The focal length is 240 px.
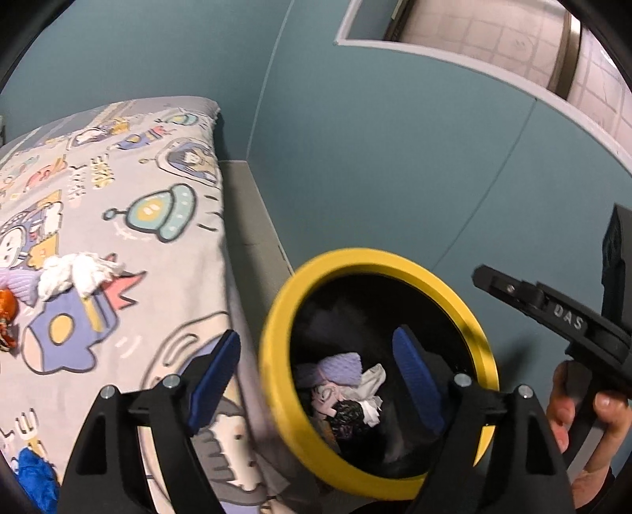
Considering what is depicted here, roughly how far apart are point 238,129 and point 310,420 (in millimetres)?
1629

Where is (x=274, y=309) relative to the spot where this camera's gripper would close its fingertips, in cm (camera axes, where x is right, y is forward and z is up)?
(-3.3, 6.1, 0.2)

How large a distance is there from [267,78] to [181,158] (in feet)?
3.703

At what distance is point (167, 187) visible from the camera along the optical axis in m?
0.368

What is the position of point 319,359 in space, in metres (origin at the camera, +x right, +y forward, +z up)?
(0.006, 0.390, -0.153)

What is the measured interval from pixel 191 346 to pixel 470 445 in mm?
235

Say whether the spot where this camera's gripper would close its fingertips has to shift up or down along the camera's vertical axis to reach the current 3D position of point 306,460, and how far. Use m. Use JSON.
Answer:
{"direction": "down", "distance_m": 0.091}

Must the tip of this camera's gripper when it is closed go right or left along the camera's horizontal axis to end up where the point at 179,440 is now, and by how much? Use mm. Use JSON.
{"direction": "left", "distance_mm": 36}

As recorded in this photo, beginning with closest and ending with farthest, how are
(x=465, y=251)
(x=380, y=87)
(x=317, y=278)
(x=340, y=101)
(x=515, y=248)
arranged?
(x=317, y=278) → (x=515, y=248) → (x=465, y=251) → (x=380, y=87) → (x=340, y=101)

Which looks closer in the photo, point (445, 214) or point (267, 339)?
point (267, 339)

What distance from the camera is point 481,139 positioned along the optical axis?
0.280m

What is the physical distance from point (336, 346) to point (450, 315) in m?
0.182

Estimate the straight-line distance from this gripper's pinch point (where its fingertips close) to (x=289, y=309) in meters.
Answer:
0.073

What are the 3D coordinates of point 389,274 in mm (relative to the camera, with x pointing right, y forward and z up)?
(92, 294, -6)

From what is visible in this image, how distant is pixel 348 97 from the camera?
1.803 feet

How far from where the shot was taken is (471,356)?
247mm

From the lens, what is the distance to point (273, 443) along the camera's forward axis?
174 mm

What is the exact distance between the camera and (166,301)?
23.1 cm

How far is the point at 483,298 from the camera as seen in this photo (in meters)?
0.321

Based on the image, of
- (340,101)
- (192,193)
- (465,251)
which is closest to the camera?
(465,251)

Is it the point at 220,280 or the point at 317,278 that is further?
the point at 220,280

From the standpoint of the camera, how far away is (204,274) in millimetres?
277

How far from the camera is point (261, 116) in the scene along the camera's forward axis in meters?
1.232

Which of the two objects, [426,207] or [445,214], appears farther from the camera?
[426,207]

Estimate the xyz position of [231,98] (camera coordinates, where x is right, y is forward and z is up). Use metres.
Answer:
(-0.521, 1.164, 1.055)

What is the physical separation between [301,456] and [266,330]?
0.323 ft

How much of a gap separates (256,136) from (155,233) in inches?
51.26
